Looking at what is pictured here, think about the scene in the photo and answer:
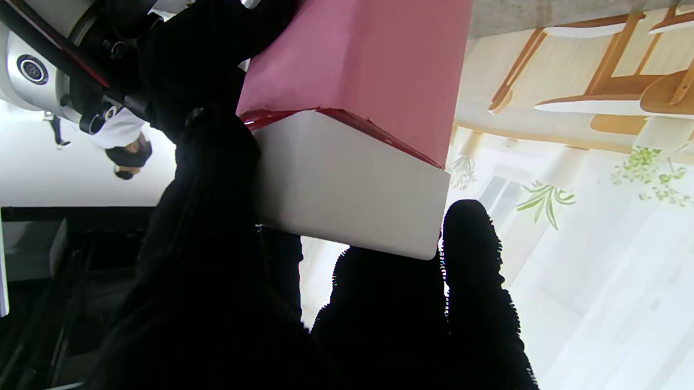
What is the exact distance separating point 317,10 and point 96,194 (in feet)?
15.443

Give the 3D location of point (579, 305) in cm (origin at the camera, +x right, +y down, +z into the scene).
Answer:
(24.6, 11.7, 33.3)

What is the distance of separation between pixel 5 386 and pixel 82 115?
4050 millimetres

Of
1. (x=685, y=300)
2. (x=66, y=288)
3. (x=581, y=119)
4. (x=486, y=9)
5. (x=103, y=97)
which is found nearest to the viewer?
(x=103, y=97)

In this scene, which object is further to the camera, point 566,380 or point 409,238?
point 566,380

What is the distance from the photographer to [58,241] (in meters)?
3.781

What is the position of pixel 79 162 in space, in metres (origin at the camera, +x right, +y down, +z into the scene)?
(-2.788, -0.343, 3.296)

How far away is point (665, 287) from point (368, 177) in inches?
13.62

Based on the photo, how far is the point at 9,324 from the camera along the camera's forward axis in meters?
3.067

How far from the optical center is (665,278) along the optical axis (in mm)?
282

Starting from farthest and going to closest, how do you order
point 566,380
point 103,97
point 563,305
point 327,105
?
point 563,305 > point 566,380 > point 103,97 > point 327,105

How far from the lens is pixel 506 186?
0.486 m

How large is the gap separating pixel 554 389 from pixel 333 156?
15.17 inches

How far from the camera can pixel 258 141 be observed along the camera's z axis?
0.092 m

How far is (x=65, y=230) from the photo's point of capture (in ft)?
12.864

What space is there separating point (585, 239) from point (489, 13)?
14.92 inches

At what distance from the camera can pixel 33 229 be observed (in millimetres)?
3692

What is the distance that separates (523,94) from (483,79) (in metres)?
0.103

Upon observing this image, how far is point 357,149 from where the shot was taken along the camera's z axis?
92 mm

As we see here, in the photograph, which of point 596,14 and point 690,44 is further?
point 596,14

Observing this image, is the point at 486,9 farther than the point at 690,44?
Yes

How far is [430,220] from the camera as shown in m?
0.109

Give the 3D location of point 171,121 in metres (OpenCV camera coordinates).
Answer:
(-0.076, -0.032, 0.139)
